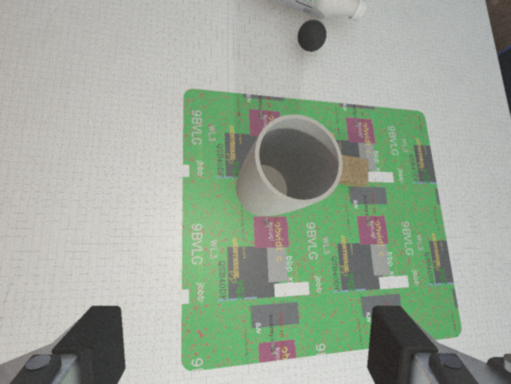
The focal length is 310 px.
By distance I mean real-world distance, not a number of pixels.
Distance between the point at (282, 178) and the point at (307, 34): 210mm
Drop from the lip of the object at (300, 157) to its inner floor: 124mm
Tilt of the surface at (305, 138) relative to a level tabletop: 89 deg
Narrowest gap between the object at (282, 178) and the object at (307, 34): 183mm
